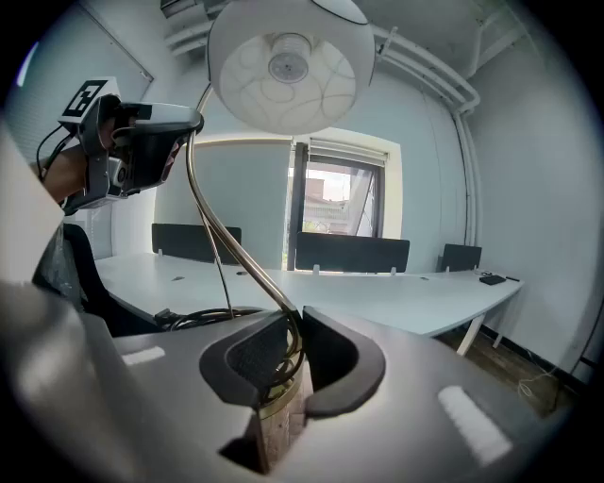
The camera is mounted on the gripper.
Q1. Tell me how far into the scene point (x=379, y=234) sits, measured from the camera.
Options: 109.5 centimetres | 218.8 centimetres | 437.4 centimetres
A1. 109.5 centimetres

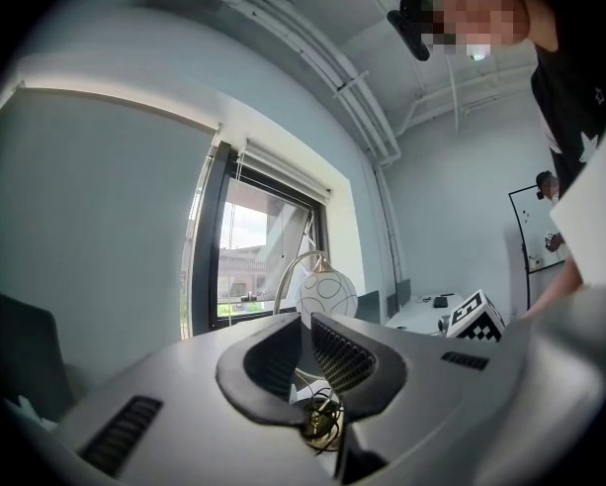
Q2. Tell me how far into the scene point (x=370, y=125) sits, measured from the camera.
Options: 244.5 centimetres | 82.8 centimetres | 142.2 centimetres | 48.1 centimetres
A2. 142.2 centimetres

